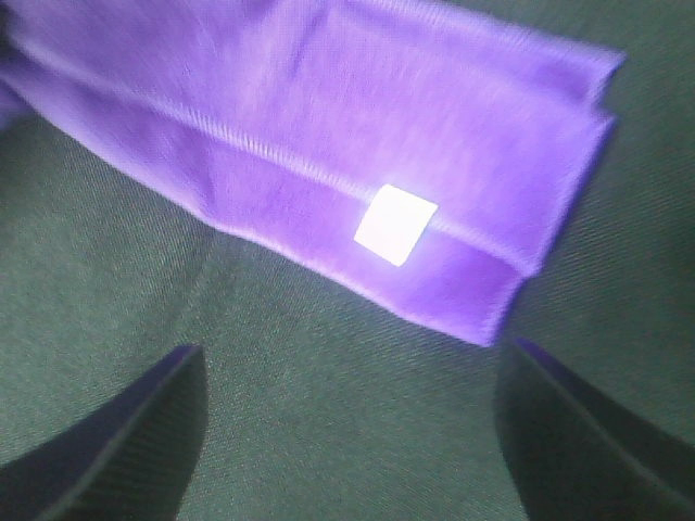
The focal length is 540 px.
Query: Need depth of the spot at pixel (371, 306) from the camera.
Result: around 26.9 cm
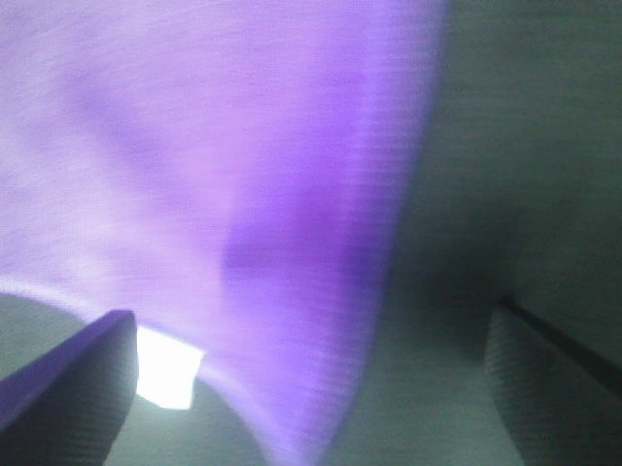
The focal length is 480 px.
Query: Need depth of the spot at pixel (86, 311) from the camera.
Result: around 17.8 cm
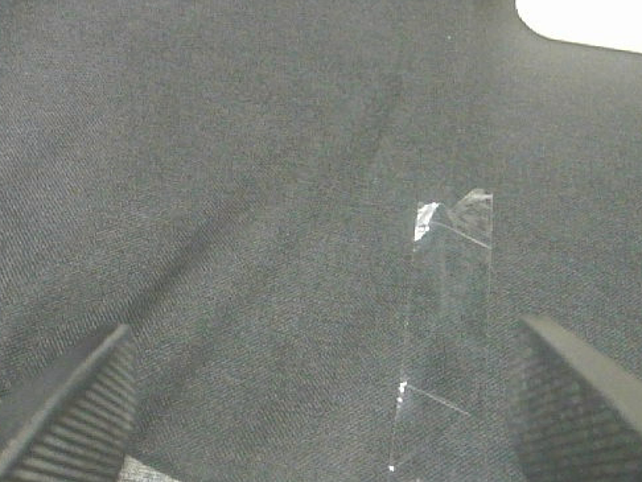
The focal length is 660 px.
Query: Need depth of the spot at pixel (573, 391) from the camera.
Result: around 9.7 cm
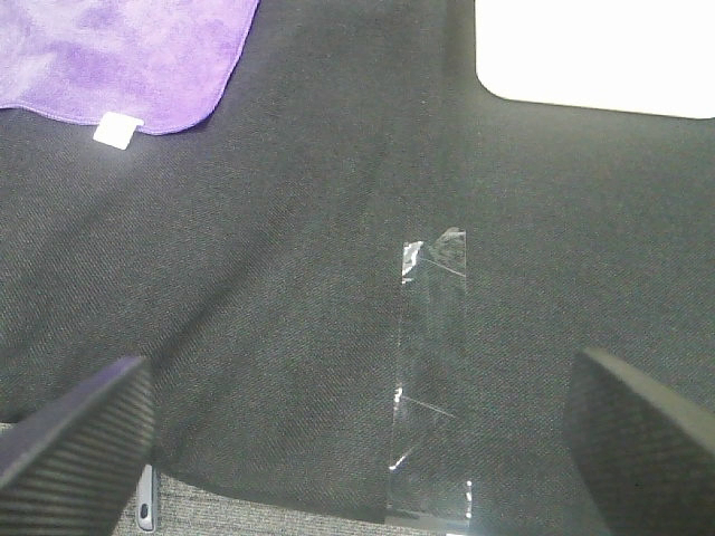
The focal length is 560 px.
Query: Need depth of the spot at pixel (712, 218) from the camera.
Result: around 41.6 cm
